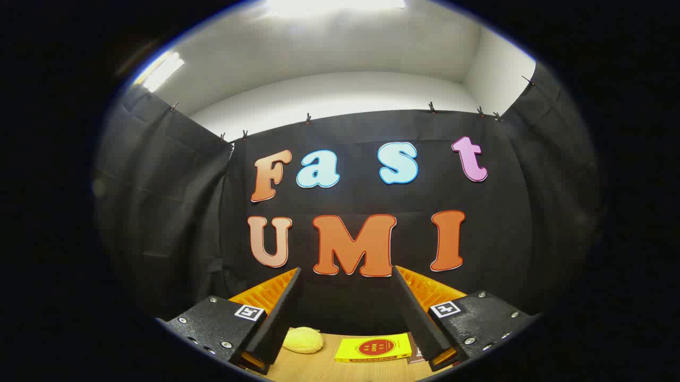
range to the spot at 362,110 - 1.17 m
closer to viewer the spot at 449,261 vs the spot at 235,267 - the spot at 449,261
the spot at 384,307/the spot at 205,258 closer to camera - the spot at 384,307
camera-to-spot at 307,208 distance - 0.81 m
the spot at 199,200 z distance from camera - 0.81 m
